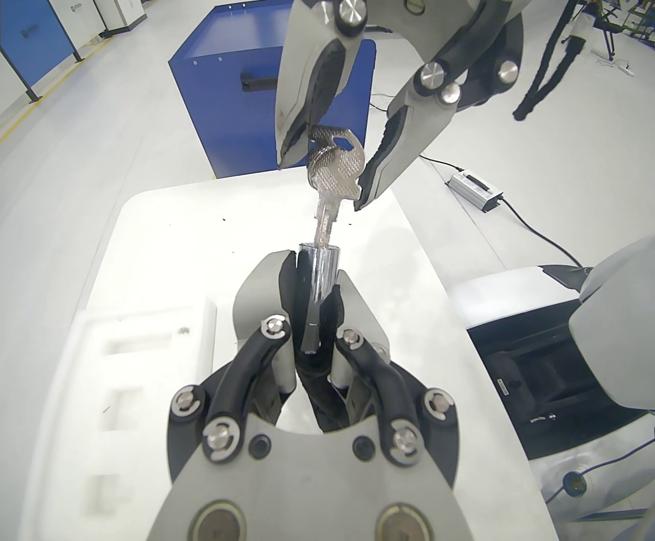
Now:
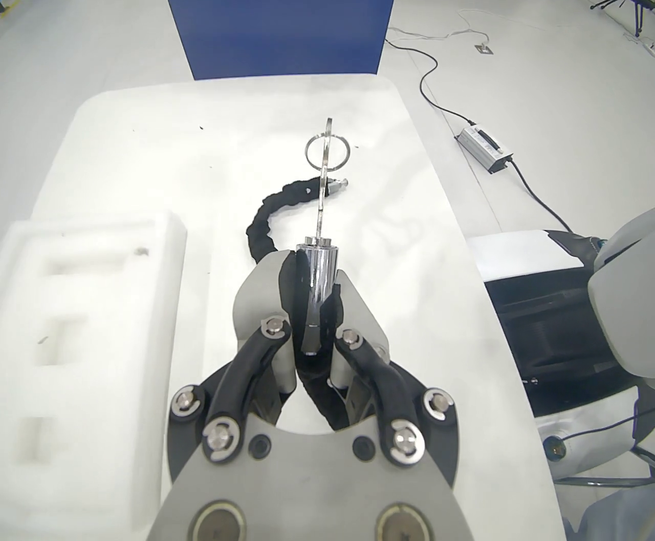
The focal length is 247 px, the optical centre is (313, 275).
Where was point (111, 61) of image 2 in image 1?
[137, 145]
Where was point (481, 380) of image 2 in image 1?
[473, 423]
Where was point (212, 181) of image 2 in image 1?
[234, 264]
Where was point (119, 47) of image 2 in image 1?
[143, 133]
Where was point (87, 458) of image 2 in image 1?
[146, 507]
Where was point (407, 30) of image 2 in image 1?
[392, 93]
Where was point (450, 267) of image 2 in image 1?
[436, 322]
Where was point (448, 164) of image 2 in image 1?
[442, 208]
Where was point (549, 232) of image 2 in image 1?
[544, 267]
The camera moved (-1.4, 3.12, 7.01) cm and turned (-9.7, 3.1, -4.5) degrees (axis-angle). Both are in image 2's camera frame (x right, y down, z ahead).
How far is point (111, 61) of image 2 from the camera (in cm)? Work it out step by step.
Match in image 1: (137, 145)
Lens distortion: too large to triangulate
Depth by eye ≈ 148.0 cm
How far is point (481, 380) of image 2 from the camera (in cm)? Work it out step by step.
Match in image 1: (473, 423)
Lens distortion: too large to triangulate
Depth by eye ≈ 25.3 cm
